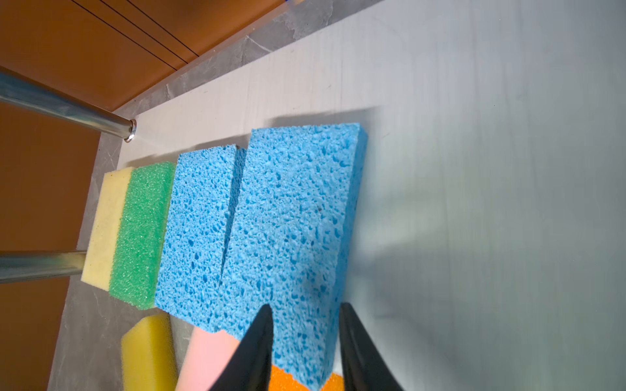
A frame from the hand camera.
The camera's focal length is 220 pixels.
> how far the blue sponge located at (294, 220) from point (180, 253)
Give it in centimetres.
~10.9 cm.
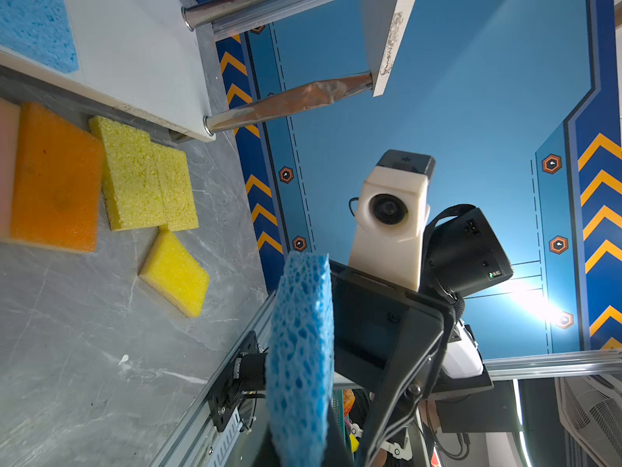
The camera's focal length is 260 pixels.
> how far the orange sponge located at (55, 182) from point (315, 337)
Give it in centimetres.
~28.1 cm.
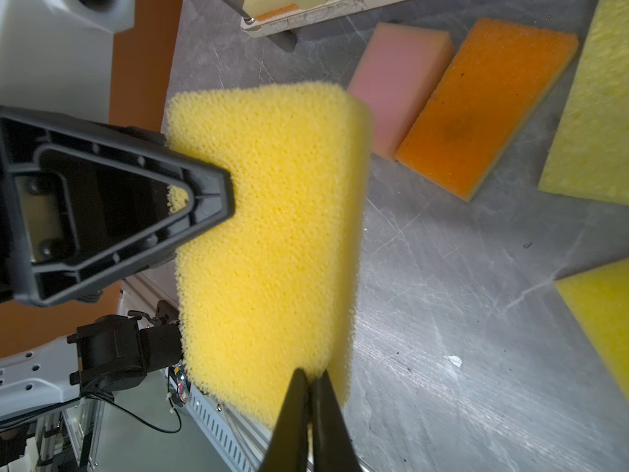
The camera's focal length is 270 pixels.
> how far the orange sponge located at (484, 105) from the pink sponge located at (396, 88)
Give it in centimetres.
~7.0 cm.
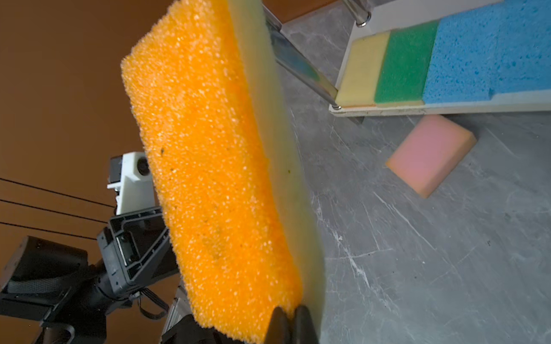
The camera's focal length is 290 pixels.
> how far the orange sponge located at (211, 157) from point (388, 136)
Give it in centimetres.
~43.4 cm.
